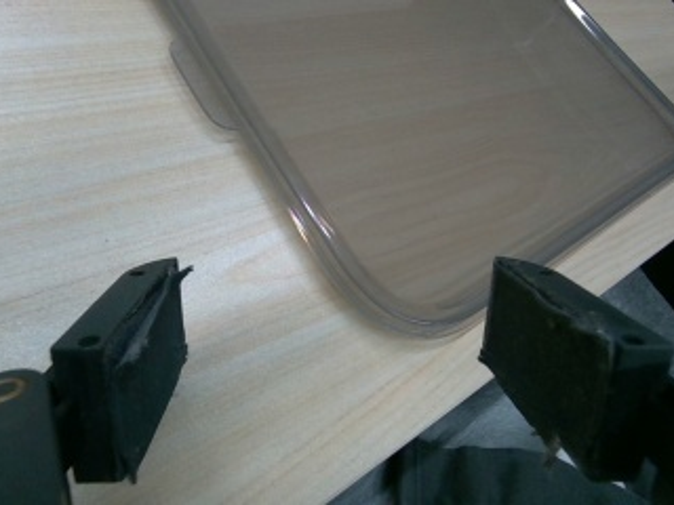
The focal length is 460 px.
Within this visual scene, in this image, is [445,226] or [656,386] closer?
[656,386]

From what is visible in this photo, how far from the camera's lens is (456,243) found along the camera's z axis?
187mm

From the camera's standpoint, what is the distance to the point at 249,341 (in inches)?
5.08

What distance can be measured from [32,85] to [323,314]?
116mm

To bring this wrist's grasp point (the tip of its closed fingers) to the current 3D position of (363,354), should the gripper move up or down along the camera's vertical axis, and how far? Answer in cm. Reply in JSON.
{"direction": "down", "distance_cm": 2.4}

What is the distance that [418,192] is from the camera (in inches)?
7.50

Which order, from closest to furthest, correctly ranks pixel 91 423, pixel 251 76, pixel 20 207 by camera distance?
pixel 91 423, pixel 20 207, pixel 251 76

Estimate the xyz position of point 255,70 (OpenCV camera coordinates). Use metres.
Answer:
(-0.033, -0.073, 0.181)

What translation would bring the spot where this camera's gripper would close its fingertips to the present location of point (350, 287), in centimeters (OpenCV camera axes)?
(0.4, 0.4, 4.0)

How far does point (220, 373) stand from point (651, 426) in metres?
0.09

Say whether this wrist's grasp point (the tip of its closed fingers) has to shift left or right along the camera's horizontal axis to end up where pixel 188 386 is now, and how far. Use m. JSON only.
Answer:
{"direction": "left", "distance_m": 0.039}

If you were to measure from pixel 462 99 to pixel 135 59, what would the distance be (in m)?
0.16

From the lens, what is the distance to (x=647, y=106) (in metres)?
0.34

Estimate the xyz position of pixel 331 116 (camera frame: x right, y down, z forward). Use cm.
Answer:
(-0.2, -5.6, 18.9)

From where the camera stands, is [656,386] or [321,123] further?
[321,123]

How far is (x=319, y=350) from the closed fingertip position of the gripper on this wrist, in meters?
0.03

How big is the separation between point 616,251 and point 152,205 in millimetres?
220

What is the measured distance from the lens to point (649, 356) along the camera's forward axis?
66 millimetres

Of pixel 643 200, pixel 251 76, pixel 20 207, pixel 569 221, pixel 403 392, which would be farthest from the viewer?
pixel 643 200

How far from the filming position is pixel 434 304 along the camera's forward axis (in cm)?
16.7

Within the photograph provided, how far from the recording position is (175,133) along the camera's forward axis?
0.15 metres

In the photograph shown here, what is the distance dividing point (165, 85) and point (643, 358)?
0.513 ft

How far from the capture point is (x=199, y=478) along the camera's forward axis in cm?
10.8

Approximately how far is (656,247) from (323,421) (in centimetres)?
22.2

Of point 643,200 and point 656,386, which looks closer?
point 656,386

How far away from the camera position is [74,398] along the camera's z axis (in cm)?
6.0

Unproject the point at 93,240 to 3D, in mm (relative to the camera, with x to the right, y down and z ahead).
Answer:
(-67, -3, 121)
